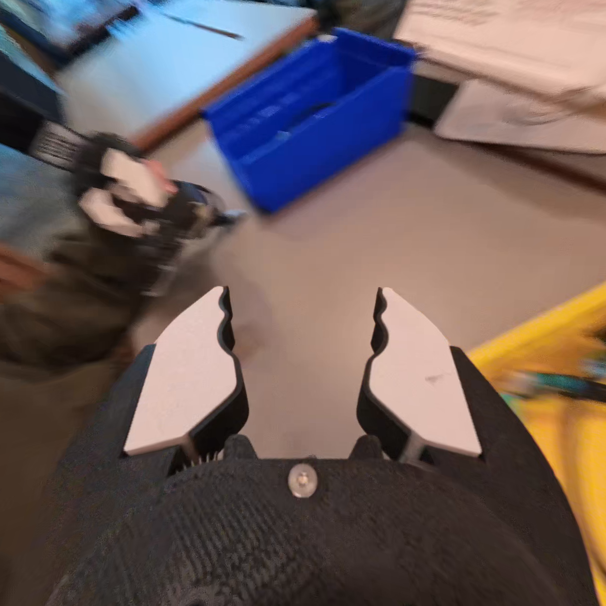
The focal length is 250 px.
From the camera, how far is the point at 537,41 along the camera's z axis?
24.6 centimetres

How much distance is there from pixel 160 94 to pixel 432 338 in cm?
98.8

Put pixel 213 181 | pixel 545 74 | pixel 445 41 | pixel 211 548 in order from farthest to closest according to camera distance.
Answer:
pixel 213 181 → pixel 445 41 → pixel 545 74 → pixel 211 548

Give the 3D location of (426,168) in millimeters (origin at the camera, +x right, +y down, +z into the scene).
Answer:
(184, -201, 380)

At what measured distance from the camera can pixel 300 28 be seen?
2.194ft

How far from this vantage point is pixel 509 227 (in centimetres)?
30.0

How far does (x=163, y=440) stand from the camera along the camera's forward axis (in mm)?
60

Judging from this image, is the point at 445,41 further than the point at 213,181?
No

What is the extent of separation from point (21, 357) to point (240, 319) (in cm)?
30.6

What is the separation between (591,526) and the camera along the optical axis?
17.5 cm

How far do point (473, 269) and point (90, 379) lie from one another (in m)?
0.509

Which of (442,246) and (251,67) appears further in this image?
(251,67)

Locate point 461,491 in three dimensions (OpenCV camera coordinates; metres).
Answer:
(0.032, 0.038, 0.051)

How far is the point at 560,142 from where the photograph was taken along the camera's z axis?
1.076ft

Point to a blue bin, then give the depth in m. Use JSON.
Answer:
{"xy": [311, 121], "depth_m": 0.334}

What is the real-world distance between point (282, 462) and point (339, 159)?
1.460 ft

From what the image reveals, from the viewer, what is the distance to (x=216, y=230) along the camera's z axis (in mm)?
453

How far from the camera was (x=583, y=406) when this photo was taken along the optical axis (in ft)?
0.675
